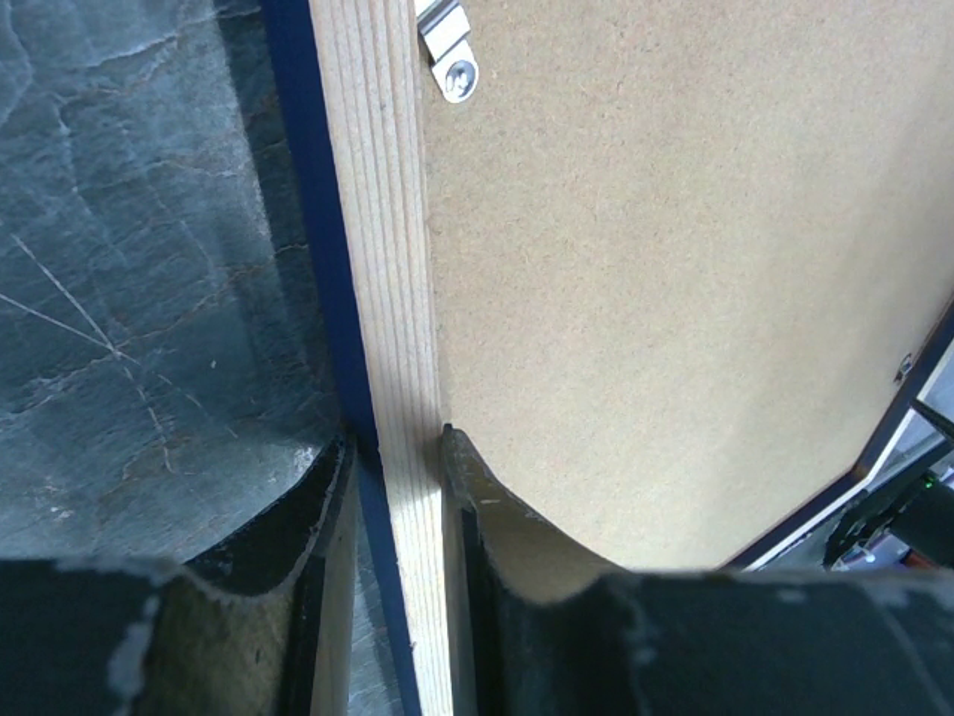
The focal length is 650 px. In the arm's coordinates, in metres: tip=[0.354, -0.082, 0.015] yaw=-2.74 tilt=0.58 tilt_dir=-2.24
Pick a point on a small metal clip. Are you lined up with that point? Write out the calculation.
Small metal clip: pixel (458, 67)
Where the gripper would land: (387, 424)
Error right in the picture ≈ 0.009 m
Error up in the picture ≈ 0.080 m
Picture right, in the arm's axes = (cos(yaw), sin(yaw)) = (cos(-2.74), sin(-2.74)) = (-0.920, -0.391)
Picture up, in the arm's axes = (-sin(yaw), cos(yaw)) = (0.391, -0.920)
Move = error right * picture right + error up * picture up = 0.009 * (-0.920, -0.391) + 0.080 * (0.391, -0.920) = (0.023, -0.077) m
New position = tip + move = (0.354, -0.082) + (0.023, -0.077) = (0.377, -0.159) m
Distance to move = sqrt(0.023^2 + (-0.077)^2) = 0.080 m
Lined up (within 0.02 m)? 0.080 >= 0.02, so no
